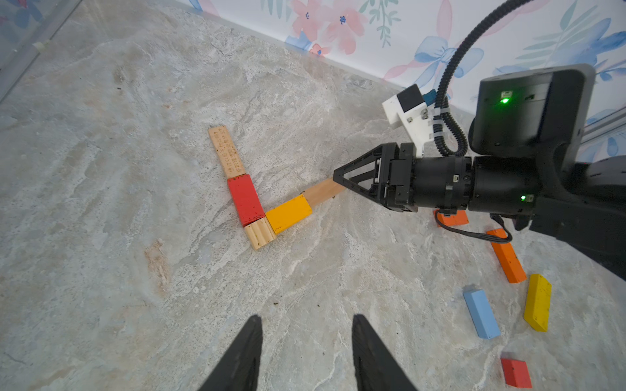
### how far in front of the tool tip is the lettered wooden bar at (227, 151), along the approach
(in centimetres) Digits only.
22.7

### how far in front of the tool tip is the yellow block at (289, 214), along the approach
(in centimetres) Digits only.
18.7

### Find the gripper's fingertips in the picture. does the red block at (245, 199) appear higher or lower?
Higher.

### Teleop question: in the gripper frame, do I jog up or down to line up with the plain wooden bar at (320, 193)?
down

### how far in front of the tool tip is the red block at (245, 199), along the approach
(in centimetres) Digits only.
18.5

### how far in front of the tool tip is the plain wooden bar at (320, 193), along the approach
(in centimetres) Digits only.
22.5

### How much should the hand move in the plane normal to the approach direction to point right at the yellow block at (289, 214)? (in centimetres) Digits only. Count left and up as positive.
(2.6, -6.0)

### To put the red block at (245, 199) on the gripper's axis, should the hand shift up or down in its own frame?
down

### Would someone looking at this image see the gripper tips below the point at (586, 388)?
No.

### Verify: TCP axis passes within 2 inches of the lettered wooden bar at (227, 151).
No.

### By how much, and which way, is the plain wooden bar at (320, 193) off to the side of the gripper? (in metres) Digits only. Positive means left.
-0.016

